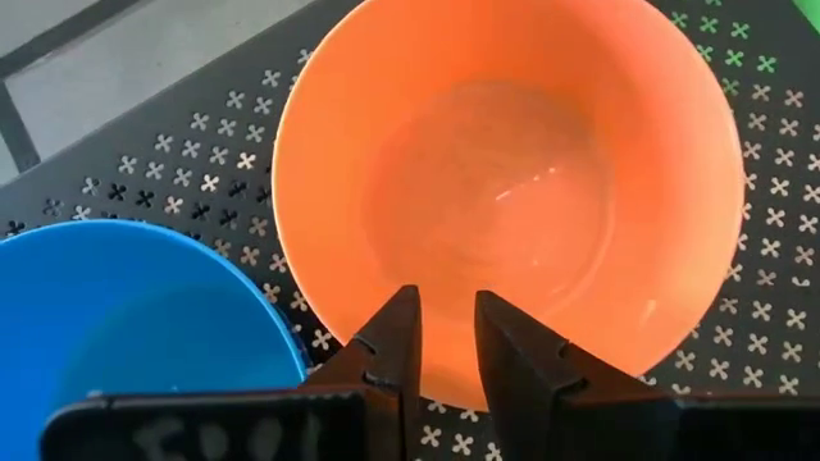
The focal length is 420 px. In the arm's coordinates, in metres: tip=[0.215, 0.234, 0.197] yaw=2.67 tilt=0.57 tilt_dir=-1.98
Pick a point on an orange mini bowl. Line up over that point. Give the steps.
Orange mini bowl: at (514, 192)
Where the gripper would land: (447, 311)
Gap right in the picture ~ 0.023 m
Gap up in the picture ~ 0.040 m
Picture right, in the arm's axes = (cos(yaw), sin(yaw)) = (cos(2.67), sin(2.67)) = (-0.891, 0.454)
Picture up, in the arm's axes = (-sin(yaw), cos(yaw)) = (-0.454, -0.891)
Move = gap right * picture right + gap up * picture up = 0.023 * (-0.891, 0.454) + 0.040 * (-0.454, -0.891) = (-0.039, -0.025) m
New position = tip + move = (0.215, 0.234) + (-0.039, -0.025) = (0.176, 0.209) m
Length of the move = sqrt((-0.039)**2 + (-0.025)**2) = 0.046 m
Lined up to begin with (within 0.02 m)? 0.046 >= 0.02, so no
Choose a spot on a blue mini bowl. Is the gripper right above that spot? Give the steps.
Blue mini bowl: at (115, 319)
Where the gripper would land: (447, 311)
Gap right in the picture ~ -0.119 m
Gap up in the picture ~ -0.002 m
Picture right, in the arm's axes = (cos(yaw), sin(yaw)) = (cos(2.67), sin(2.67)) = (-0.891, 0.454)
Picture up, in the arm's axes = (-sin(yaw), cos(yaw)) = (-0.454, -0.891)
Move = gap right * picture right + gap up * picture up = -0.119 * (-0.891, 0.454) + (-0.002) * (-0.454, -0.891) = (0.107, -0.052) m
New position = tip + move = (0.215, 0.234) + (0.107, -0.052) = (0.322, 0.182) m
Length of the move = sqrt(0.107**2 + (-0.052)**2) = 0.119 m
Lined up (within 0.02 m)? 0.119 >= 0.02, so no
